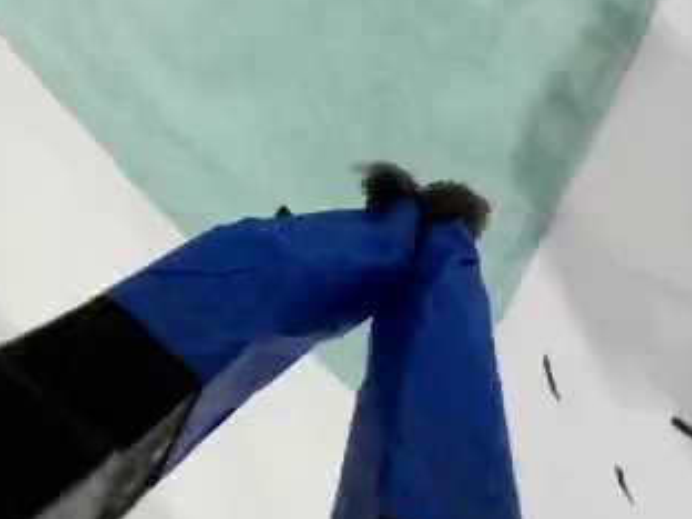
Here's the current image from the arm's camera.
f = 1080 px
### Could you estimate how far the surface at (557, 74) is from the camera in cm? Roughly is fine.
26 cm or so.

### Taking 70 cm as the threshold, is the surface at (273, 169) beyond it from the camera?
nope

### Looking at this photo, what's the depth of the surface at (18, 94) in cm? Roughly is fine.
That's 41 cm.

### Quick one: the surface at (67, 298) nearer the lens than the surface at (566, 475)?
nope

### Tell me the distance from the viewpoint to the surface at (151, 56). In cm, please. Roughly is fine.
36 cm or so.

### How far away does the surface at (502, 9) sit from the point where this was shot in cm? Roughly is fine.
That's 26 cm.

